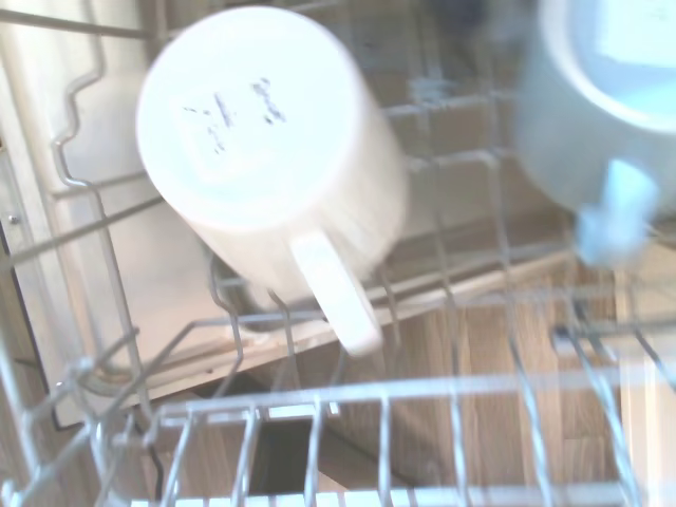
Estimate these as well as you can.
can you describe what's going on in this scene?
a white mug and a bluish-grey one are sitting upside down in a wire dishwasher rack. the rack seems to be pulled out, and wood-look flooring shows through the wires below. the picture is bright and a bit blurry.
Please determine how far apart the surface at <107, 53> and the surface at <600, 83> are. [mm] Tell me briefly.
Roughly 325 millimeters.
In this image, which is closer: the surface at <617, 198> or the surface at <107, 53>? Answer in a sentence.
It's the surface at <617, 198>.
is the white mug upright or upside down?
it's upside down, with its base facing up.
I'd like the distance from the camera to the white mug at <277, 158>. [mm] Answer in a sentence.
It's 234 millimeters away.
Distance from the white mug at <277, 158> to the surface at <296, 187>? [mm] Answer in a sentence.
That's roughly 13 millimeters.
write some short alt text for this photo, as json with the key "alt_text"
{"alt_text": "a blurry view of two upside-down mugs in a metal dishwasher rack above a wood floor"}
